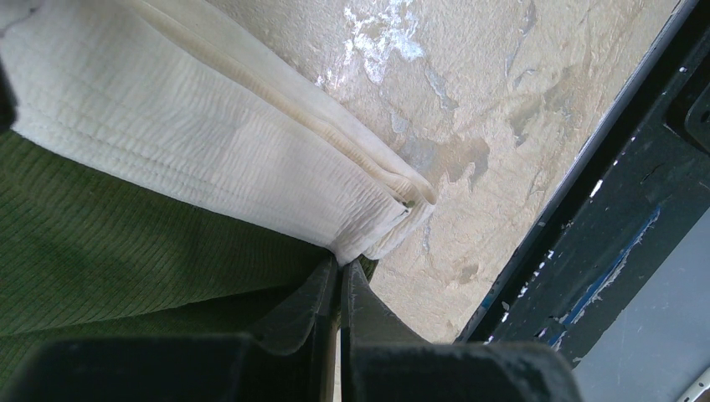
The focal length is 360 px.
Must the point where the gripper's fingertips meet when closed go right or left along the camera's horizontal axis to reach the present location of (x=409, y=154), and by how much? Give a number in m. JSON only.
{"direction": "right", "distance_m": 0.027}

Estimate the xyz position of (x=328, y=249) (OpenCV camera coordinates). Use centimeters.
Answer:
(-1.2, 1.8, 13.9)

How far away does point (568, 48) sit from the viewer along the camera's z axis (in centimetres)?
14.8

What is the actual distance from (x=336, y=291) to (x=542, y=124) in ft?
0.397

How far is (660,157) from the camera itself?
199 millimetres

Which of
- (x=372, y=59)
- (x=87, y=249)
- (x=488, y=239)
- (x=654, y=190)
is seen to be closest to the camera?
(x=87, y=249)

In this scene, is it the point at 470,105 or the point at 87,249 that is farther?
the point at 470,105

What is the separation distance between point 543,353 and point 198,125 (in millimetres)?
92

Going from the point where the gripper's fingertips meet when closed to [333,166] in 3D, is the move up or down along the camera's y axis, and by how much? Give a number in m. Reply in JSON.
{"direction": "up", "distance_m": 0.037}

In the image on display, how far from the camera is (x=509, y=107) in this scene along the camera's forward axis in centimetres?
15.1

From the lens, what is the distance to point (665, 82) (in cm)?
17.7

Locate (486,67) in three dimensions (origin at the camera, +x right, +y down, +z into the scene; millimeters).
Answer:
(49, -52, 138)

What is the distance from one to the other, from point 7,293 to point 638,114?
0.260 metres

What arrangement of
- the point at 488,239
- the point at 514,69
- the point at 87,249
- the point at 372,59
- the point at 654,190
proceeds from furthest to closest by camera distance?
the point at 654,190 > the point at 488,239 > the point at 514,69 > the point at 372,59 > the point at 87,249

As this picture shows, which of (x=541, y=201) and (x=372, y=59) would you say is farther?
(x=541, y=201)

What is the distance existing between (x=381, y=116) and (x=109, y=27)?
0.270 ft

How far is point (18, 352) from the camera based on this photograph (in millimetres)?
114

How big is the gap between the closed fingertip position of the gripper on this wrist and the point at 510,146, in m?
0.090

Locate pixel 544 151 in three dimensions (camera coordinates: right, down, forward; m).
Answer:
(0.088, -0.024, 0.170)

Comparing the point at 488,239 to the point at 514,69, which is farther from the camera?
the point at 488,239

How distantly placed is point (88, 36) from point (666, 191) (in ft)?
0.919

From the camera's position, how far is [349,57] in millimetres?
117

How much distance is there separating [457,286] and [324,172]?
110 millimetres

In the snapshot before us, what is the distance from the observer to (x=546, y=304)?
0.745ft

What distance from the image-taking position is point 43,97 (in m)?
0.078

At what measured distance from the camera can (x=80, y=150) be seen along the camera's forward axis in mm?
86

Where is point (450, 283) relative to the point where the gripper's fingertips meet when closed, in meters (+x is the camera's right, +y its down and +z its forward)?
(0.055, 0.018, 0.041)
